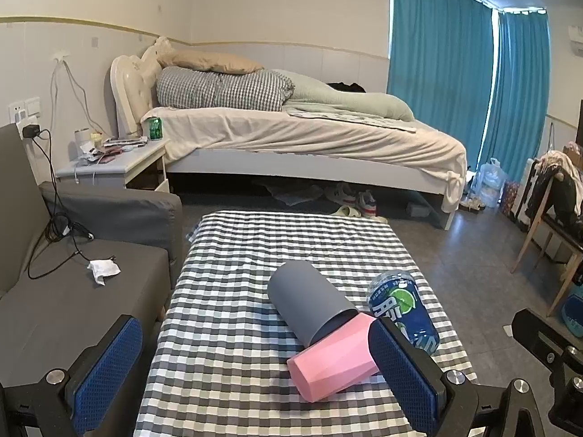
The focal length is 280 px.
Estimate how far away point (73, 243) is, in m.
0.796
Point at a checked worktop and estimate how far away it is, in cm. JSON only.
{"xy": [229, 426], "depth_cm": 21.9}
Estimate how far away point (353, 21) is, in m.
2.098
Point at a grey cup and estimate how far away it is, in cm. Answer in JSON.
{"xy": [309, 302], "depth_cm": 28.4}
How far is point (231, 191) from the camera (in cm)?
188.9
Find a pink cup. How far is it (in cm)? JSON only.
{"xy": [333, 365], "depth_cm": 22.8}
